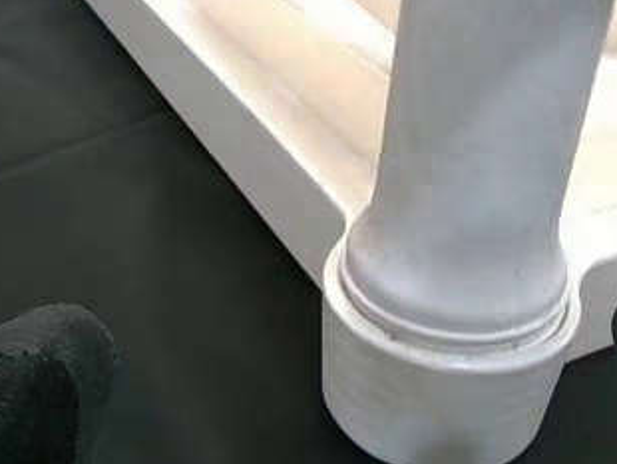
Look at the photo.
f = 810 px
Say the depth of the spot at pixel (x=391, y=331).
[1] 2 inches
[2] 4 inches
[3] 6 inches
[3] 6 inches
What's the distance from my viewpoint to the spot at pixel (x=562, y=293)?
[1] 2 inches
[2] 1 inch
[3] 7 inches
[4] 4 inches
[3] 7 inches
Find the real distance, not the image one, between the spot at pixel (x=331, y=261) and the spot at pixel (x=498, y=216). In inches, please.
2 inches
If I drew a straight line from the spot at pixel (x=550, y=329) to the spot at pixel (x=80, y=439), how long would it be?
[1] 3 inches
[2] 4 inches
[2] 4 inches
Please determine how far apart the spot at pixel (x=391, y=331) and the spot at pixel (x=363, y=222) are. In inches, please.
1 inch
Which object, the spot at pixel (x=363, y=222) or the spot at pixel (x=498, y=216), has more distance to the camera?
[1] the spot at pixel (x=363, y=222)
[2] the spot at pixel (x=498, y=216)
[1] the spot at pixel (x=363, y=222)
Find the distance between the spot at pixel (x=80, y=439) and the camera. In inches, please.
3 inches
